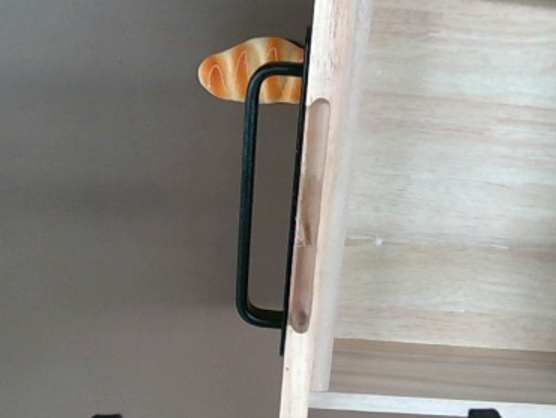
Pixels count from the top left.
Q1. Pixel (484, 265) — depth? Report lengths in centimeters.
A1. It's 41.7 centimeters away.

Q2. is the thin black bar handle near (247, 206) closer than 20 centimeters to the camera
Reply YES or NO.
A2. NO

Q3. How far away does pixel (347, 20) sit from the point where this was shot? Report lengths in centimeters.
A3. That's 27.3 centimeters.

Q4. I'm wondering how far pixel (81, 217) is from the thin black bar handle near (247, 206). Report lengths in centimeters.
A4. About 35.8 centimeters, straight-line.

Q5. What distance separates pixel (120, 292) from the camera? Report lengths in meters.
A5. Approximately 0.684 meters.

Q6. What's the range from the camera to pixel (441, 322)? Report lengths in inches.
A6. Close to 17.2 inches.

